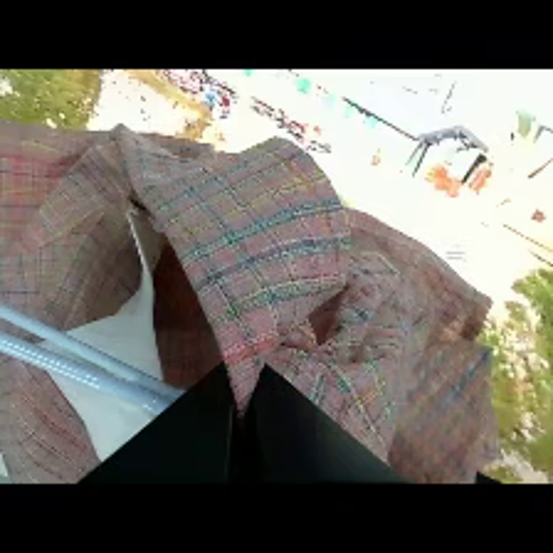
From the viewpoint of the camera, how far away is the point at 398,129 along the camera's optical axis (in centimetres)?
41.5

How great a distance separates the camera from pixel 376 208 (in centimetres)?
41.7

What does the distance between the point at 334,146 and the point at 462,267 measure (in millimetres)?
130

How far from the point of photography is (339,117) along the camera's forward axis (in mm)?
418

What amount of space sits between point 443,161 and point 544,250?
97 mm

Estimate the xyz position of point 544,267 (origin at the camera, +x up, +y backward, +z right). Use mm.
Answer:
(28, -411, 220)

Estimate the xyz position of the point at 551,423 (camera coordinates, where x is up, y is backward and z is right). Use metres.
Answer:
(-0.086, -0.419, 0.230)

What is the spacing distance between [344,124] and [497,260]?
0.491 ft

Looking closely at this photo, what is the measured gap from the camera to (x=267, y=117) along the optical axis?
0.42m

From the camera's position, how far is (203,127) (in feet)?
1.40

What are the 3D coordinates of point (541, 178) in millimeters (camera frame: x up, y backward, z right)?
(92, -407, 216)

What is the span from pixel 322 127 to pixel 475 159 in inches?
4.44

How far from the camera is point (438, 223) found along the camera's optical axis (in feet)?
1.36

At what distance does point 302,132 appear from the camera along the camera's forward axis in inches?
16.58

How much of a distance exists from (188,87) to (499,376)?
1.042 feet

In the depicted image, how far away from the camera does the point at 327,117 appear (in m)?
0.42

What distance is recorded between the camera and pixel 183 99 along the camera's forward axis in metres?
0.43

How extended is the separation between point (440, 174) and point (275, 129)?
12.6 cm
